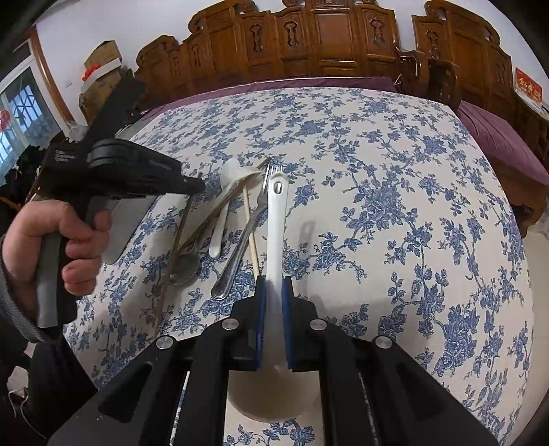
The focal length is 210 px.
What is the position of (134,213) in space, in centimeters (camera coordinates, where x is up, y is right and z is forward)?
(2.9, -22.3, 28.6)

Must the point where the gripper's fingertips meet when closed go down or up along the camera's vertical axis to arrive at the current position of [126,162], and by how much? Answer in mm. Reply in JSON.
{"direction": "up", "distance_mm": 84}

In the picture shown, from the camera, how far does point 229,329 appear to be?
0.248ft

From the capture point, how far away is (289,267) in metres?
0.204

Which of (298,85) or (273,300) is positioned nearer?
(273,300)

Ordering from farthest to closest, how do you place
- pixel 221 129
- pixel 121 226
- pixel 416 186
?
pixel 221 129, pixel 121 226, pixel 416 186

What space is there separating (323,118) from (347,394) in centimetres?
42.8

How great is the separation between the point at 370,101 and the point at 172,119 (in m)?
0.629

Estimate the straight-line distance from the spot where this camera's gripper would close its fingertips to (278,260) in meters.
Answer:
0.019

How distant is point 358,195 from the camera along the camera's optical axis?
23.7 cm

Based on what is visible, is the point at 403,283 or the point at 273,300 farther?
the point at 403,283

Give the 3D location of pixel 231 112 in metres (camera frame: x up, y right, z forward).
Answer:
(0.316, -0.112, 0.489)

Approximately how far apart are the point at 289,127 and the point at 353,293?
0.320 metres

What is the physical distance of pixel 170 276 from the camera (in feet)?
0.741

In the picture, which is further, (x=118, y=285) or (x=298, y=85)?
(x=298, y=85)

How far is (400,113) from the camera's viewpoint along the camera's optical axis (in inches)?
13.62

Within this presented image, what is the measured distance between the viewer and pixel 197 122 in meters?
0.505

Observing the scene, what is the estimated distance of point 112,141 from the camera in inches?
4.05

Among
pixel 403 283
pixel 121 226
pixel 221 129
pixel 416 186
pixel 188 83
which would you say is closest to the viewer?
pixel 403 283

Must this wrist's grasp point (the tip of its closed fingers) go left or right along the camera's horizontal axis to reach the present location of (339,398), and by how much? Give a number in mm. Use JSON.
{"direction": "right", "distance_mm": 18}

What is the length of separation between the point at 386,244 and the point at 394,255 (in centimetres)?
1.5

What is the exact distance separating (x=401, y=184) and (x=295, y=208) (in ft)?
0.477

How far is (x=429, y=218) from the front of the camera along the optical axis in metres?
0.196

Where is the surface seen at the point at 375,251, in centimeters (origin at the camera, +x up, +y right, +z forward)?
(-2.0, 10.1, 19.2)

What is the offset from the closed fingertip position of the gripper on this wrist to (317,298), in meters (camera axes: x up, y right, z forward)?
(-0.023, 0.038, 0.050)

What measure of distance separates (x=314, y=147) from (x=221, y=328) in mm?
302

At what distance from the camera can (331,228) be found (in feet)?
0.717
